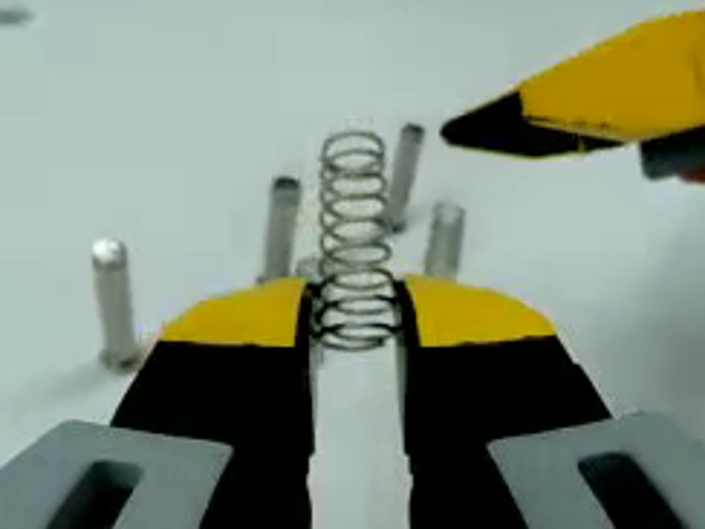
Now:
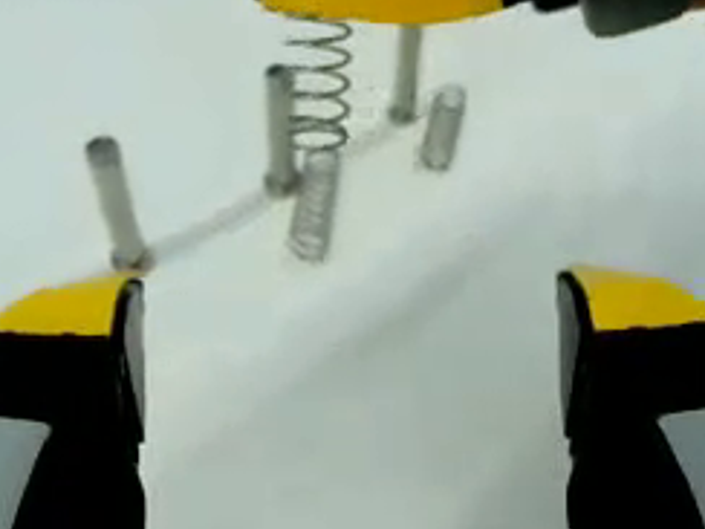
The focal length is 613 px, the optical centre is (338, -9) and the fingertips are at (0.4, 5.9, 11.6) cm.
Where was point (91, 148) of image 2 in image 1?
[97, 256]
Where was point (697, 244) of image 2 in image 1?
[676, 361]
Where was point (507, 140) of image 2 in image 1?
[505, 257]
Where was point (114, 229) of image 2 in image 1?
[108, 330]
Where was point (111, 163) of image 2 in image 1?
[115, 269]
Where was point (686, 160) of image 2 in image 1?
[668, 281]
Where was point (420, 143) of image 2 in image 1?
[422, 255]
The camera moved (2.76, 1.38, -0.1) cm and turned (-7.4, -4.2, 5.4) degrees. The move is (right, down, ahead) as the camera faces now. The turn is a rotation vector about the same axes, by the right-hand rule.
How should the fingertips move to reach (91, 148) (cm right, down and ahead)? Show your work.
Same point in image 1: (97, 256)
Lens distortion: noticeable, but triangulation still works here
With the camera's turn undone = (97, 256) rotated by (7.4, 4.2, -5.4) degrees = (178, 179)
Disparity in x = 178 - 91 = 87 px
Pixels from centre = 178 - 338 = -160 px
Depth = (focal length × move right - pixels from centre × move ahead) / disparity = (613 × 2.76 - (-160) × (-0.1)) / 87 = (1691.88 - 16) / 87 = 1675.88 / 87 = 19.3 cm
Right of the camera ≈ -8.4 cm
Down from the camera ≈ 5.4 cm
From the fingertips = (right, down, depth) - fingertips = (-8.4, 5.4, 19.3) - (0.4, 5.9, 11.6) = (-8.8, -0.5, 7.7) cm
Between the fingers? no
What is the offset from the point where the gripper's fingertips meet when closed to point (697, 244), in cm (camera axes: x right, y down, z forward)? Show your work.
Same point in image 1: (676, 361)
Lens distortion: too large to triangulate
Depth by eye ≈ 21.2 cm
Right of the camera ≈ 15.3 cm
Down from the camera ≈ 10.8 cm
From the fingertips = (right, down, depth) - fingertips = (15.3, 10.8, 21.2) - (0.4, 5.9, 11.6) = (14.9, 4.9, 9.6) cm
Between the fingers? no
